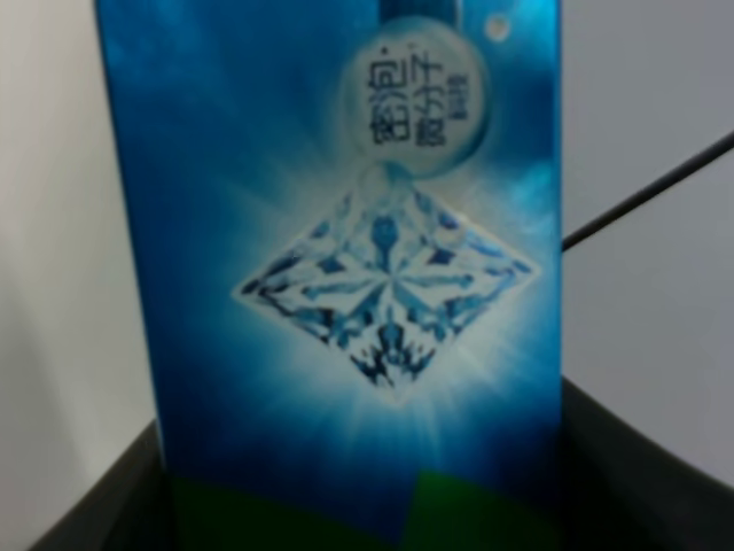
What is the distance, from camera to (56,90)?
34.7 centimetres

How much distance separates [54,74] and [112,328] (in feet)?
0.430

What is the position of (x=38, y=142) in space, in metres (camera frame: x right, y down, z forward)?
(-0.159, -0.067, 0.340)

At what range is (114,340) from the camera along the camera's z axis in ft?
1.070

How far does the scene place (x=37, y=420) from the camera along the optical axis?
0.969 feet

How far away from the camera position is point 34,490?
0.286m

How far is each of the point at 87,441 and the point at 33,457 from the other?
0.87 inches

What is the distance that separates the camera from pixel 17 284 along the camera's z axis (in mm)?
313

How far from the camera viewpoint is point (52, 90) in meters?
0.346

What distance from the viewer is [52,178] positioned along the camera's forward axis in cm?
33.8

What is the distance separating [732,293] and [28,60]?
1.077 ft

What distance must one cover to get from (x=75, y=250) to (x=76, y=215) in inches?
0.73

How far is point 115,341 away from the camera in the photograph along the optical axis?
0.326 metres

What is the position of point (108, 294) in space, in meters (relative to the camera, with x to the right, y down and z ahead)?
(-0.122, 0.007, 0.333)

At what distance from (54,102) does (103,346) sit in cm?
12.5

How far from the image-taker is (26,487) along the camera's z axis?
0.285 metres

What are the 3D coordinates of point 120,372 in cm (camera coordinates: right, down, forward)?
(-11.3, 4.3, 32.2)
